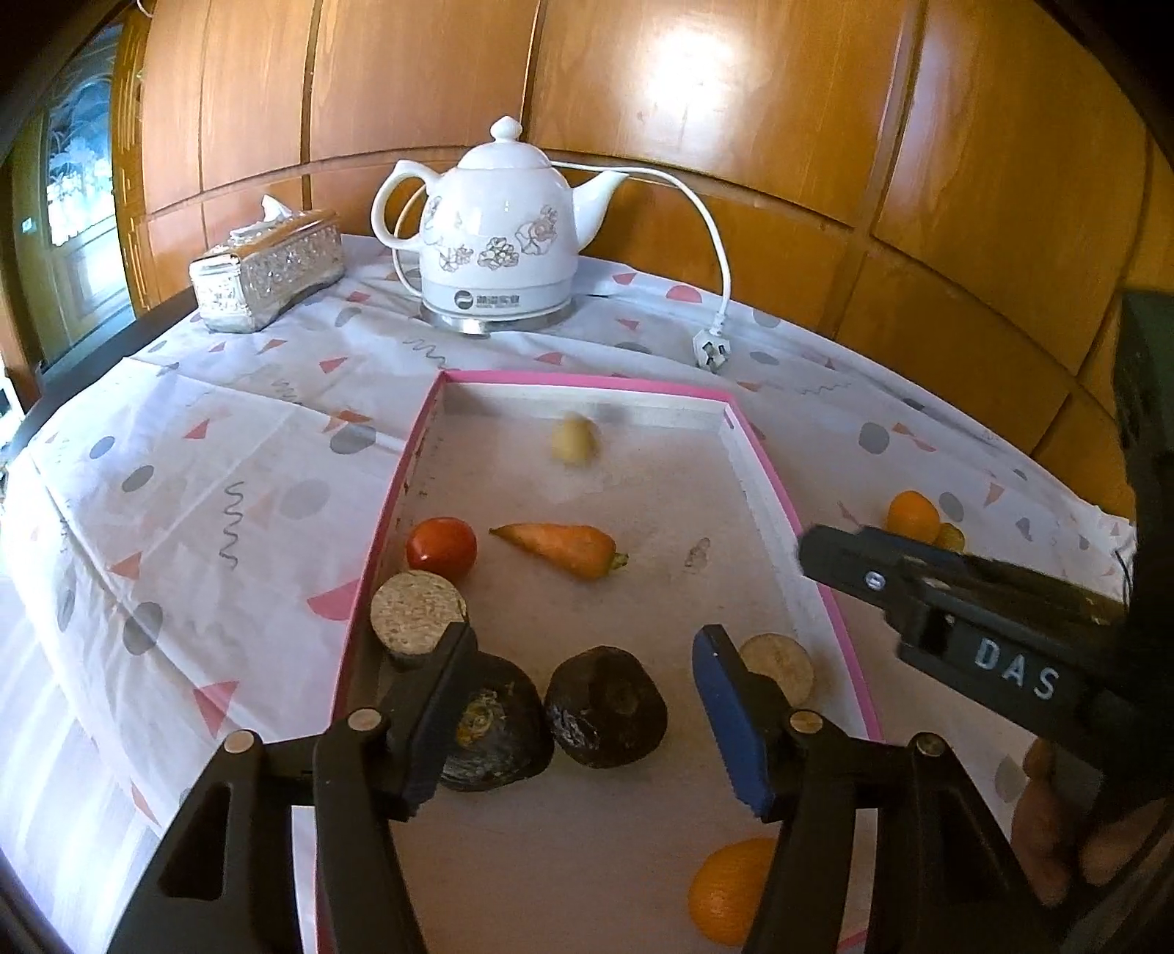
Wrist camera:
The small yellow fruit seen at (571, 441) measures 1.1 in across.
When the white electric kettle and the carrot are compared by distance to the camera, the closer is the carrot.
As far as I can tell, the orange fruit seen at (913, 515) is 9.4 in from the camera.
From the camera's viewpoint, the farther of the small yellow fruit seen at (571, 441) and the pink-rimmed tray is the small yellow fruit.
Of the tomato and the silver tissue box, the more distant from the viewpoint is the silver tissue box.
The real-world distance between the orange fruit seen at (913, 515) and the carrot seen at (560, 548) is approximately 9.1 in.
